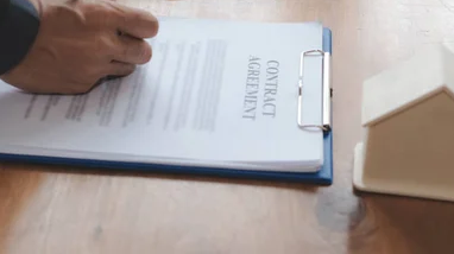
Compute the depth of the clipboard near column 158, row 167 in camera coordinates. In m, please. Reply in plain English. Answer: The clipboard near column 158, row 167 sits 1.037 meters from the camera.
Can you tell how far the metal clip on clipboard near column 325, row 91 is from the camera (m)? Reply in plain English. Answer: The distance between the lens and the metal clip on clipboard near column 325, row 91 is 1.097 meters.
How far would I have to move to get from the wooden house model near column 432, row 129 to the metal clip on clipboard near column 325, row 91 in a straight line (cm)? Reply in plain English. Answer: Measured point to point, the wooden house model near column 432, row 129 and the metal clip on clipboard near column 325, row 91 are 13.4 centimeters apart.
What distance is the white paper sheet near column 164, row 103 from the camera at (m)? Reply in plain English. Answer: The distance between the lens and the white paper sheet near column 164, row 103 is 1.093 meters.
